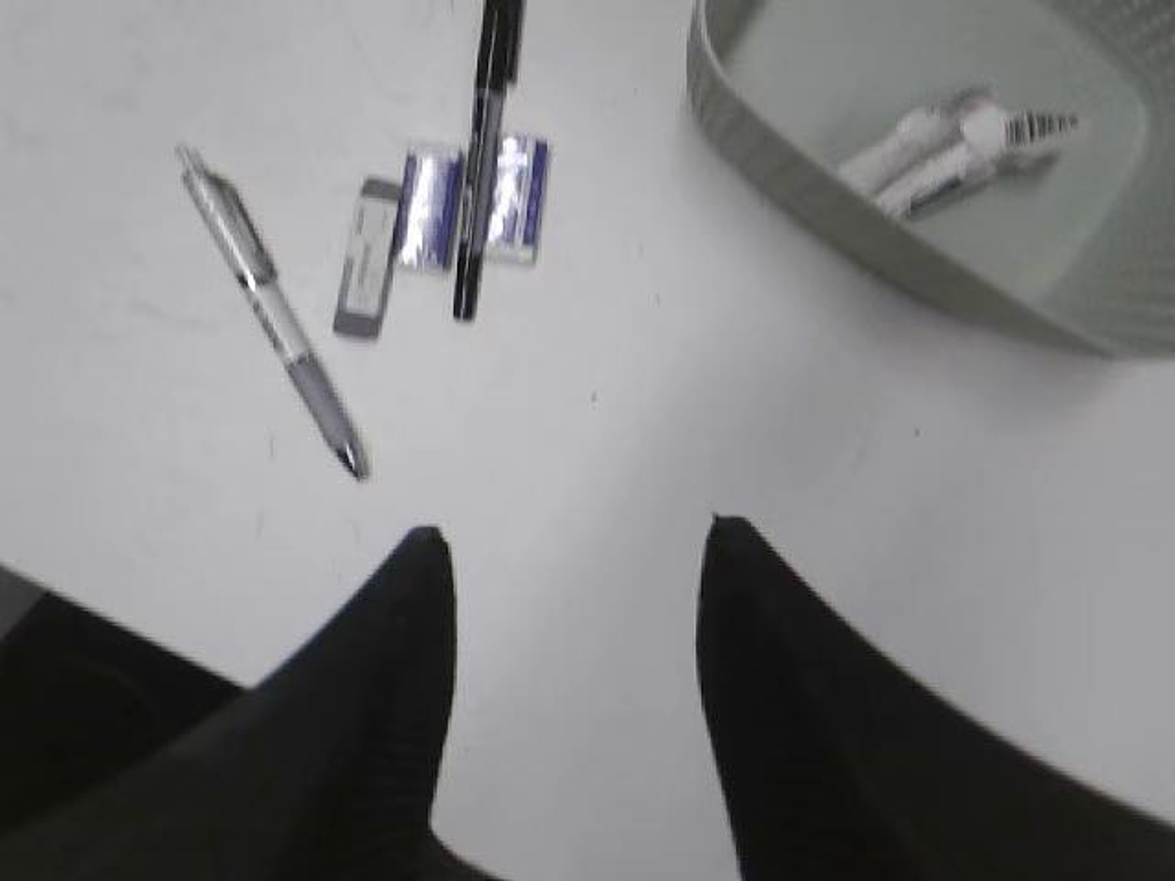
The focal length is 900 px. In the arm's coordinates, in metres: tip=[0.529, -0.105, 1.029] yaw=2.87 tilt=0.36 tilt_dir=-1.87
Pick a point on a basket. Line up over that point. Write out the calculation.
Basket: at (827, 221)
Spot straight below the gripper: (566, 434)
Offset right in the image ≈ 0.095 m
Offset up in the image ≈ 0.080 m
Image right, in the arm's axes = (cos(yaw), sin(yaw)) = (cos(2.87), sin(2.87)) = (-0.963, 0.268)
Image up, in the arm's axes = (-sin(yaw), cos(yaw)) = (-0.268, -0.963)
Move = offset right · image right + offset up · image up = 0.095 · (-0.963, 0.268) + 0.080 · (-0.268, -0.963) = (-0.113, -0.052) m
New position = tip + move = (0.529, -0.105) + (-0.113, -0.052) = (0.416, -0.157) m
Length of the move = √((-0.113)² + (-0.052)²) = 0.124 m
Lined up already (within 0.02 m)? 0.124 ≥ 0.02, so no
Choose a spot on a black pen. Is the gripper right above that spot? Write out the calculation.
Black pen: at (481, 155)
Spot straight below the gripper: (566, 434)
Offset right in the image ≈ -0.031 m
Offset up in the image ≈ 0.108 m
Image right, in the arm's axes = (cos(yaw), sin(yaw)) = (cos(2.87), sin(2.87)) = (-0.963, 0.268)
Image up, in the arm's axes = (-sin(yaw), cos(yaw)) = (-0.268, -0.963)
Move = offset right · image right + offset up · image up = -0.031 · (-0.963, 0.268) + 0.108 · (-0.268, -0.963) = (0.001, -0.112) m
New position = tip + move = (0.529, -0.105) + (0.001, -0.112) = (0.530, -0.217) m
Length of the move = √(0.001² + (-0.112)²) = 0.112 m
Lined up (within 0.02 m)? 0.112 ≥ 0.02, so no
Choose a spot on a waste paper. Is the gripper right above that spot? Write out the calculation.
Waste paper: at (955, 149)
Spot straight below the gripper: (566, 434)
Offset right in the image ≈ 0.146 m
Offset up in the image ≈ 0.108 m
Image right, in the arm's axes = (cos(yaw), sin(yaw)) = (cos(2.87), sin(2.87)) = (-0.963, 0.268)
Image up, in the arm's axes = (-sin(yaw), cos(yaw)) = (-0.268, -0.963)
Move = offset right · image right + offset up · image up = 0.146 · (-0.963, 0.268) + 0.108 · (-0.268, -0.963) = (-0.170, -0.065) m
New position = tip + move = (0.529, -0.105) + (-0.170, -0.065) = (0.359, -0.170) m
Length of the move = √((-0.170)² + (-0.065)²) = 0.182 m
Lined up (within 0.02 m)? 0.182 ≥ 0.02, so no
